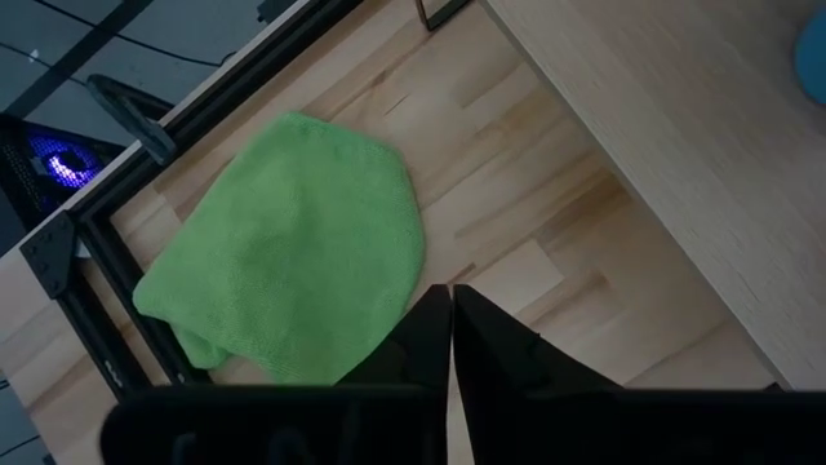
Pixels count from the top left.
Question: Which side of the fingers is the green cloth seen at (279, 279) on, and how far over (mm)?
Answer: Just about 119 mm left.

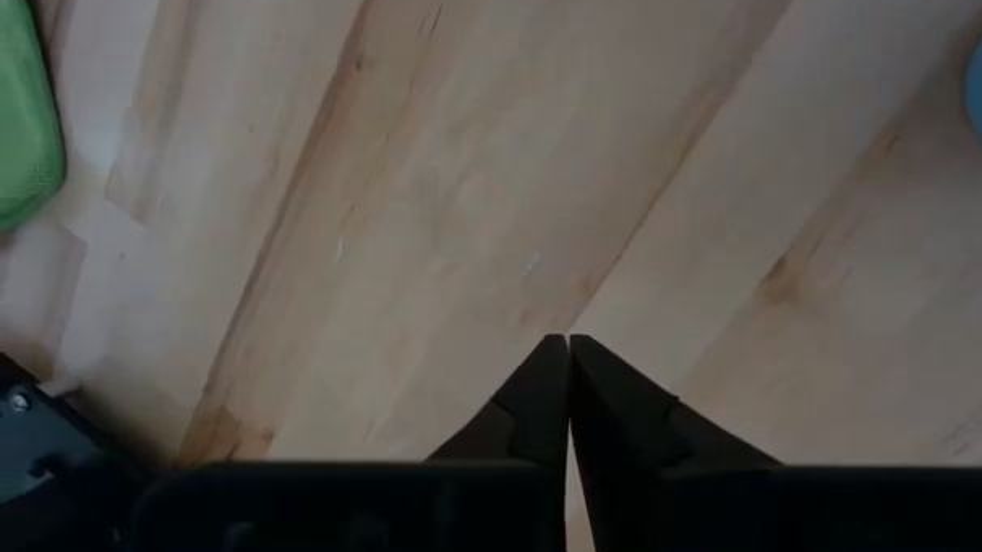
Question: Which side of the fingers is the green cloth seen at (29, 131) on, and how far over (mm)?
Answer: Just about 251 mm left.

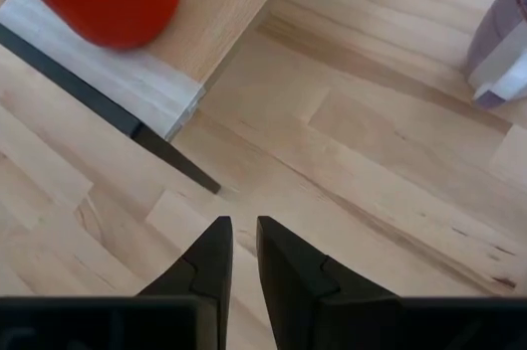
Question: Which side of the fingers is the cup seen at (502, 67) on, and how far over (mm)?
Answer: Just about 193 mm right.

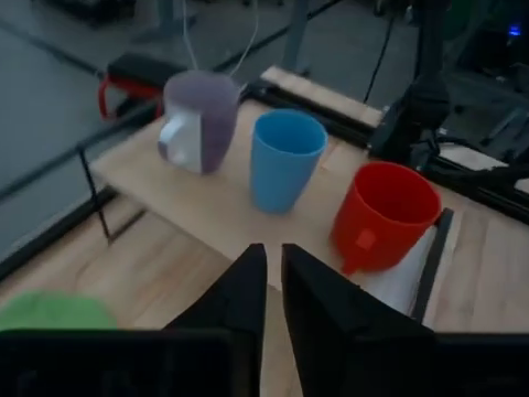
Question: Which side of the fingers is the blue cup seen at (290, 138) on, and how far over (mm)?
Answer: Just about 42 mm right.

